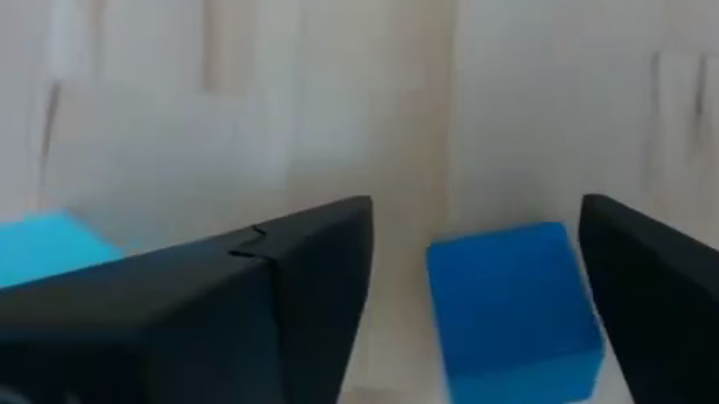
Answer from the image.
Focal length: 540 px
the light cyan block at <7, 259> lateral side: left
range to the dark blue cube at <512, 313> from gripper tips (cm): 2
